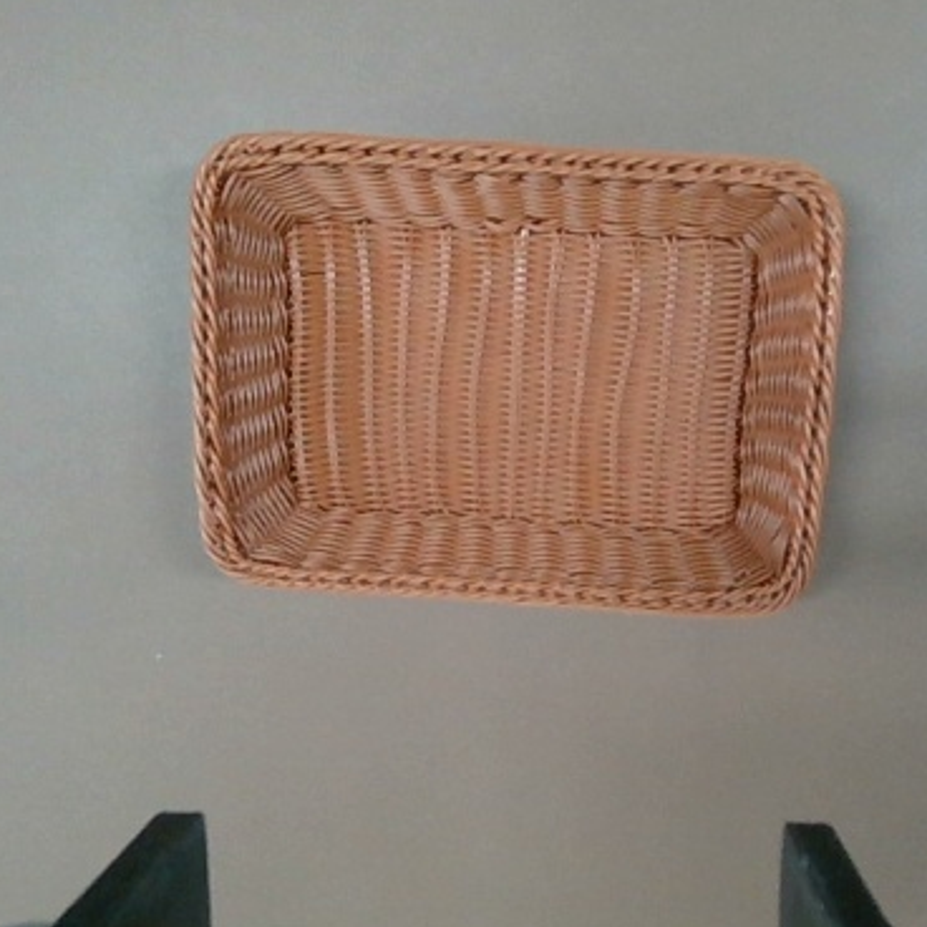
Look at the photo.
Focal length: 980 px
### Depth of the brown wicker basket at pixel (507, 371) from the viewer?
58.5 centimetres

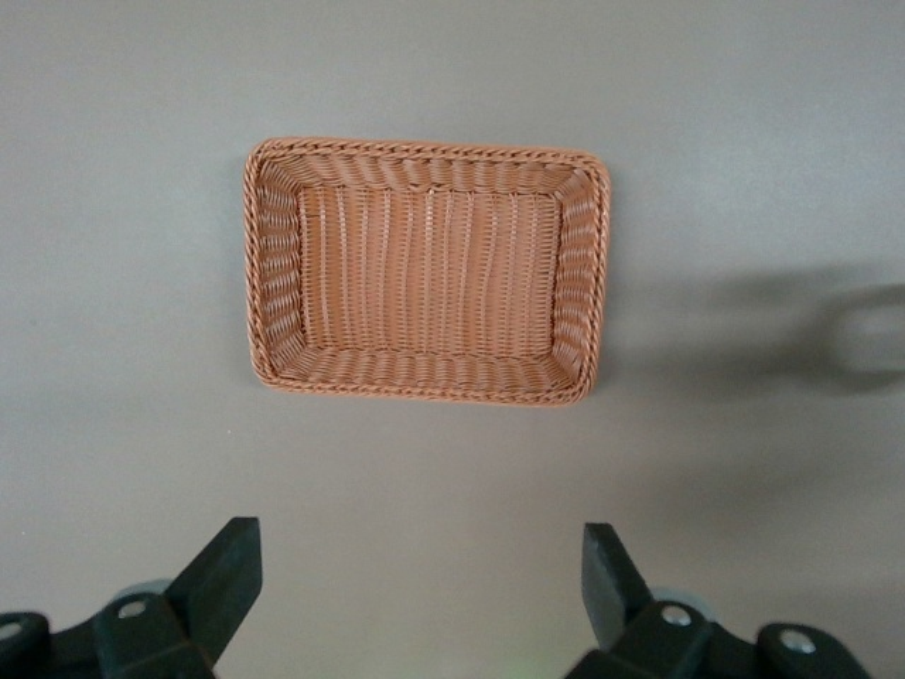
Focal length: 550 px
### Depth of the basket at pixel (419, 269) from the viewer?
58.5 centimetres

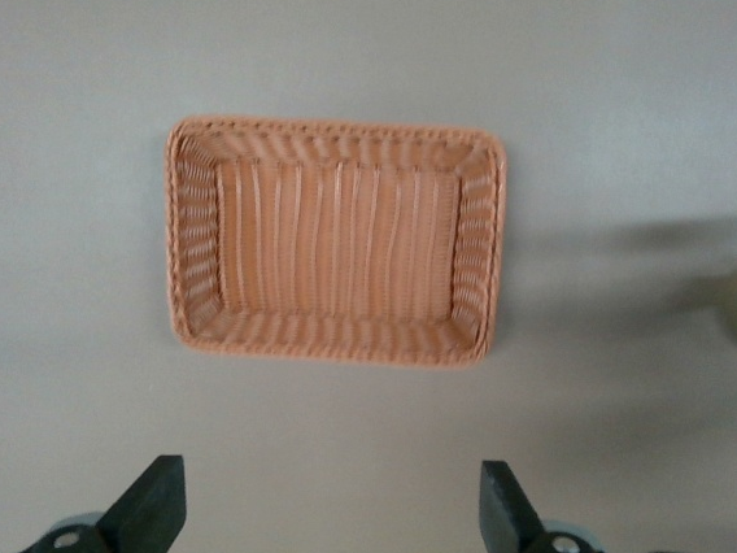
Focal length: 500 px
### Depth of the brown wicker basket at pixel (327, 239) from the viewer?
57.7 centimetres

